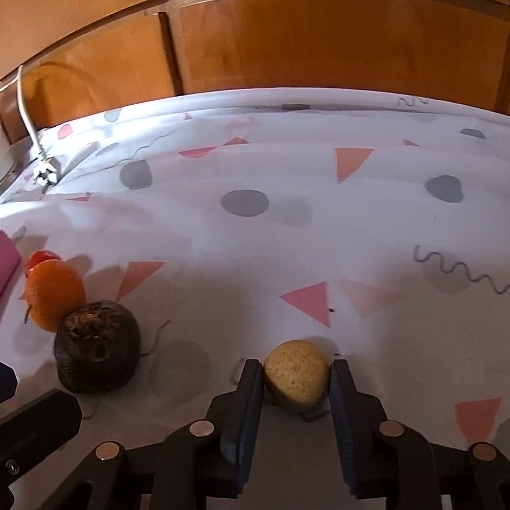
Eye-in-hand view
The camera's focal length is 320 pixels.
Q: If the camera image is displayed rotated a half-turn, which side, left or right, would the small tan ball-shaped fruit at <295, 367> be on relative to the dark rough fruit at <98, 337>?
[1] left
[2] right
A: [1] left
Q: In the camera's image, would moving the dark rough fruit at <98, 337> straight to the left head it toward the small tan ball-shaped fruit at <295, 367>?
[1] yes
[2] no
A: [2] no
